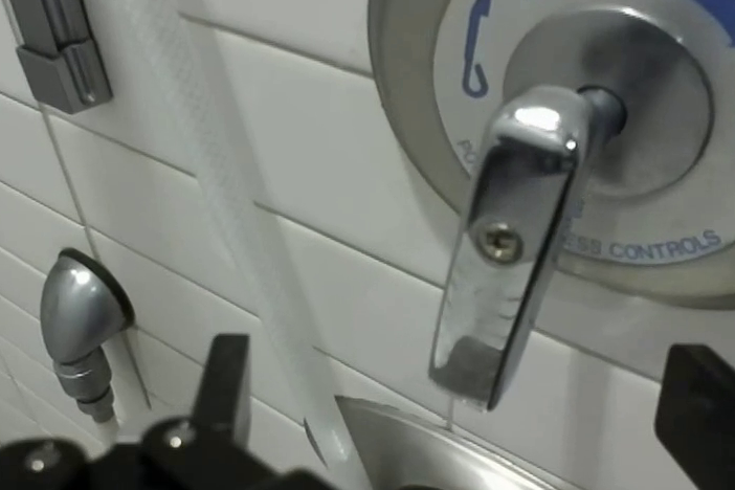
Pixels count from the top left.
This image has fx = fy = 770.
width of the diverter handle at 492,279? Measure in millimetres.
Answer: 19
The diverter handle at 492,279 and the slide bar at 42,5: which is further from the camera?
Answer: slide bar
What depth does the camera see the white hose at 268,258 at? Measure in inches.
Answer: 12.6
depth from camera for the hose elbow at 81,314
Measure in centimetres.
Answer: 45.7
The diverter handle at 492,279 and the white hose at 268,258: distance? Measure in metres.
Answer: 0.173
